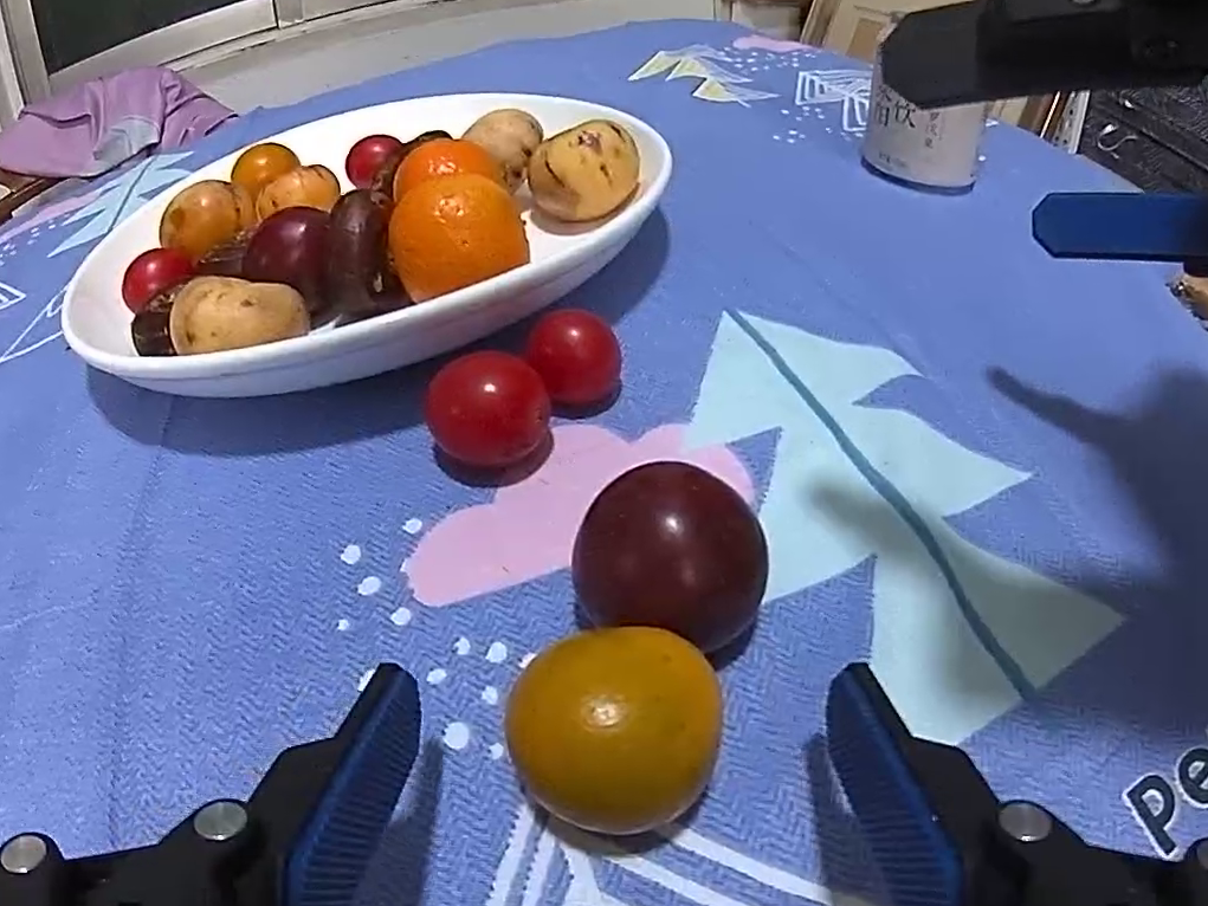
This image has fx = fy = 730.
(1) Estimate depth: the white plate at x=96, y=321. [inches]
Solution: roughly 8.8 in
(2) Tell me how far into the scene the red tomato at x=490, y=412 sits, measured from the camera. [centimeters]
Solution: roughly 17.7 cm
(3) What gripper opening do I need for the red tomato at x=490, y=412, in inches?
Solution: roughly 1.3 in
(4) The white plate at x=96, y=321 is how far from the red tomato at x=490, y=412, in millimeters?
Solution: roughly 183 mm
